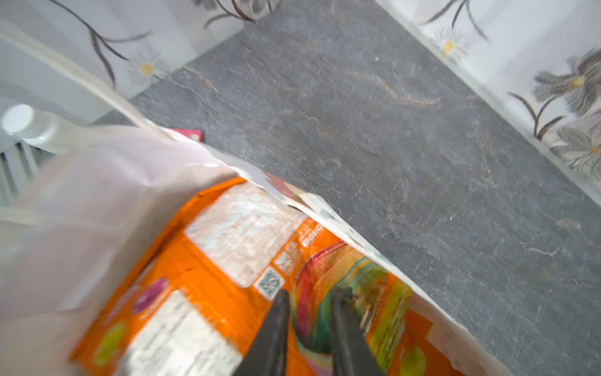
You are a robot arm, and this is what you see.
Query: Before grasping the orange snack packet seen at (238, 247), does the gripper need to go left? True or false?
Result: true
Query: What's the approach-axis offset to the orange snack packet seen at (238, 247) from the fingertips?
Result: 28 millimeters more.
